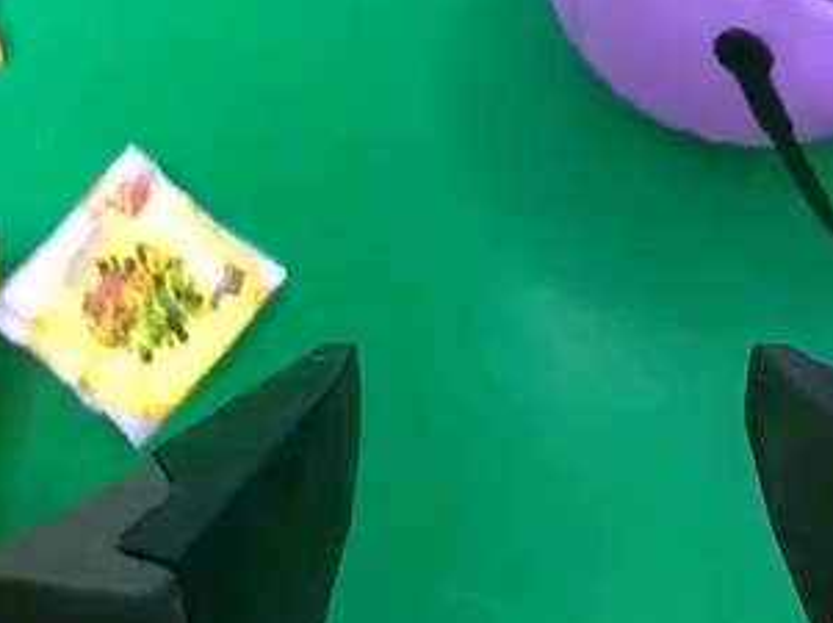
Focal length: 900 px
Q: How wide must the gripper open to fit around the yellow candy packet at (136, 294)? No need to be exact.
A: 7 centimetres
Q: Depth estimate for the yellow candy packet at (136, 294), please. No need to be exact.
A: 32 centimetres
